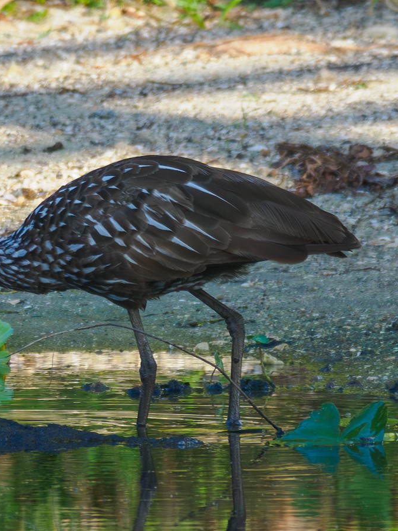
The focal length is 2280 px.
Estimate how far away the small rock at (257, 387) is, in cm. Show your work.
Opposite edges: (240, 386), (274, 389)
Actual size: about 17.8 cm
Size in the image = sqrt((274 - 240)^2 + (389 - 386)^2) = 34 px
Depth = focal length * actual size / size in the image = 2280 * 17.8 / 34 = 1193.6 cm
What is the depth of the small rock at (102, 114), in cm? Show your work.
Opposite edges: (89, 115), (116, 115)
Actual size: about 26.4 cm
Size in the image = 116 - 89 = 27 px
Depth = focal length * actual size / size in the image = 2280 * 26.4 / 27 = 2229.3 cm
